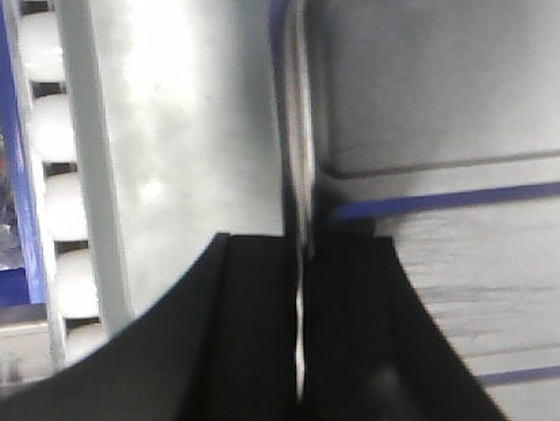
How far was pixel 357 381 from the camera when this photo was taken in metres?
0.081

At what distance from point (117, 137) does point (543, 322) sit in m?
0.177

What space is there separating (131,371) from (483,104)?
80 mm

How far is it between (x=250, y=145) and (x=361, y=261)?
6.41 inches

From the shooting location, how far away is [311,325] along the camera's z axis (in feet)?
0.301

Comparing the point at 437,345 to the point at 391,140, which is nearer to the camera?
the point at 437,345

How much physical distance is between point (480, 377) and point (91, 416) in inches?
4.10

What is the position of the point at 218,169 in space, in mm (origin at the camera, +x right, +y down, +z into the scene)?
(-25, -16, 267)

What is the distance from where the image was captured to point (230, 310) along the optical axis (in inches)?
3.74

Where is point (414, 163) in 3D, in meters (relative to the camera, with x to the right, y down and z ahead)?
(0.025, -0.009, 0.124)

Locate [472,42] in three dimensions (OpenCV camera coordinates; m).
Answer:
(0.033, -0.029, 0.113)

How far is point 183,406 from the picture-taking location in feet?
0.225

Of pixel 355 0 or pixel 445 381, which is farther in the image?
pixel 355 0

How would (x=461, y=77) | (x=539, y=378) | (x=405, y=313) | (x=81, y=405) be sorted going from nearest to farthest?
(x=81, y=405) → (x=405, y=313) → (x=461, y=77) → (x=539, y=378)

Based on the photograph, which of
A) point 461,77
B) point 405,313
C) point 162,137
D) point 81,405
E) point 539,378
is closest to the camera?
point 81,405

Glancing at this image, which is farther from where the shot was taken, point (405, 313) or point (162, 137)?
point (162, 137)

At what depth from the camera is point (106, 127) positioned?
0.858 feet

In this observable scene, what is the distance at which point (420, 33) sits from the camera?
0.378 ft

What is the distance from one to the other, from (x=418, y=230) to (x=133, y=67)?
0.543 ft

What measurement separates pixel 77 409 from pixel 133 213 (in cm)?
20.6

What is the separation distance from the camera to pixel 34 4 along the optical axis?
0.270m

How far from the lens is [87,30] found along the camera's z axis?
253mm

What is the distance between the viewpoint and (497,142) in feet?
0.411
